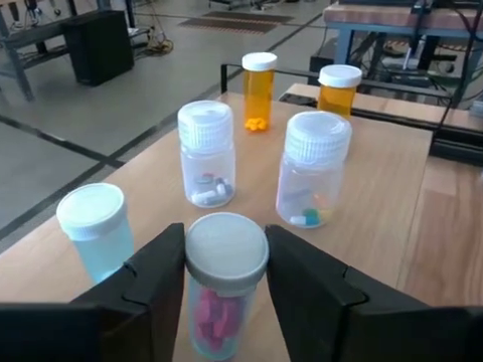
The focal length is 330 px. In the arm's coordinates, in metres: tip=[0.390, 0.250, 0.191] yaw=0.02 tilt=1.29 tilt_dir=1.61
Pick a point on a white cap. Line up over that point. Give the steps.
White cap: pixel (225, 240)
Where the gripper would land: (230, 240)
Gap right in the picture ≈ -0.001 m
Gap up in the picture ≈ -0.006 m
Picture right, in the arm's axes = (cos(yaw), sin(yaw)) = (cos(0.02), sin(0.02)) = (1.000, 0.020)
Picture up, in the arm's axes = (-sin(yaw), cos(yaw)) = (-0.020, 1.000)
Move = gap right × picture right + gap up × picture up = -0.001 × (1.000, 0.020) + (-0.006) × (-0.020, 1.000) = (-0.001, -0.006) m
Goal = tip + move = (0.390, 0.250) + (-0.001, -0.006) = (0.389, 0.244) m
Length of the move = √((-0.001)² + (-0.006)²) = 0.006 m
Already lined up (within 0.02 m)? 0.006 < 0.02, so yes
